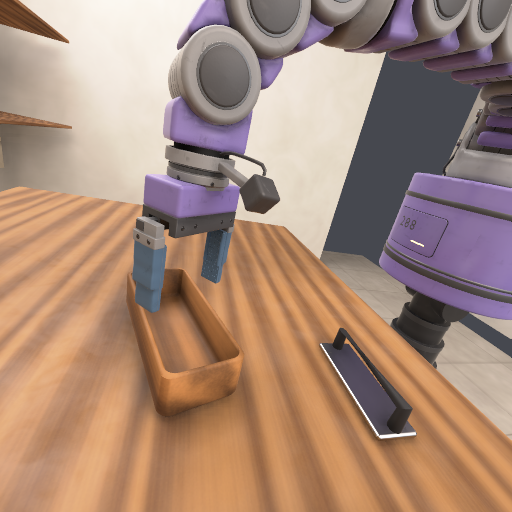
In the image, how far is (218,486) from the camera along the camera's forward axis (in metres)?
0.220

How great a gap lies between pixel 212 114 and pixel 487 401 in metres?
2.183

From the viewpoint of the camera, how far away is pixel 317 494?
230 mm

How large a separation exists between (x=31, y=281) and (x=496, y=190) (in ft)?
2.743

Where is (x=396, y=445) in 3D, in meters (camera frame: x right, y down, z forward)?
(0.152, 0.205, 0.289)

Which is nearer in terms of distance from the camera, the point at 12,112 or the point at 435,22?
the point at 435,22

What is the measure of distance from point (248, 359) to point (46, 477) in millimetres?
219

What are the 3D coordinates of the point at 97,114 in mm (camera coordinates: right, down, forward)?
(-1268, -1132, 2141)

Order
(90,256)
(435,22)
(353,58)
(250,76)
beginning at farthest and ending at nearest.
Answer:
1. (353,58)
2. (90,256)
3. (435,22)
4. (250,76)

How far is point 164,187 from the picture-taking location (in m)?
0.242

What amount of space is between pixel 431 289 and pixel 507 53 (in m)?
0.441

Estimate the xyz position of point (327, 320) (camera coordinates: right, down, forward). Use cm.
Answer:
(13.3, 12.0, 49.7)

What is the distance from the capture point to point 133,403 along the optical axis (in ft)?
0.887

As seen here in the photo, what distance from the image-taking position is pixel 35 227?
0.603 m

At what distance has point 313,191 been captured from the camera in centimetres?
279.8

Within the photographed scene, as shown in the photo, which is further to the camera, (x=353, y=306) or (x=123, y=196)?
(x=123, y=196)

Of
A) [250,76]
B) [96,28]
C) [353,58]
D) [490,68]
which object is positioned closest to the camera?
[250,76]

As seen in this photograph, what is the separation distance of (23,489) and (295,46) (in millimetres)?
412

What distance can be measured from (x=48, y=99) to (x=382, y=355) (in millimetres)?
2756

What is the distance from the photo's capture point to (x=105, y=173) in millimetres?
2316

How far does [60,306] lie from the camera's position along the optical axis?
380 mm

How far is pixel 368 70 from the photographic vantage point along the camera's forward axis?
2.451m

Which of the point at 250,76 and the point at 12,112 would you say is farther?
the point at 12,112
